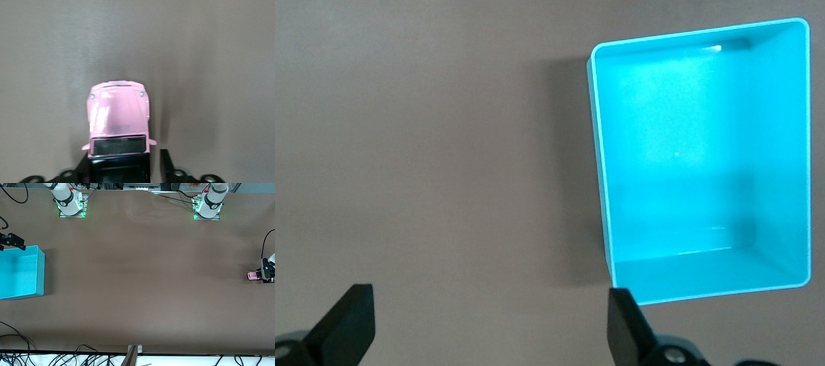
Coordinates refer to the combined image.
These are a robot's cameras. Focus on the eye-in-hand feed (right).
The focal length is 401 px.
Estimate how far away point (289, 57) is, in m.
0.545
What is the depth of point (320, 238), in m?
0.588
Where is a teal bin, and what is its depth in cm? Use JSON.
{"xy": [775, 158], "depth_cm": 54.2}
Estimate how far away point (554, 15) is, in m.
0.533
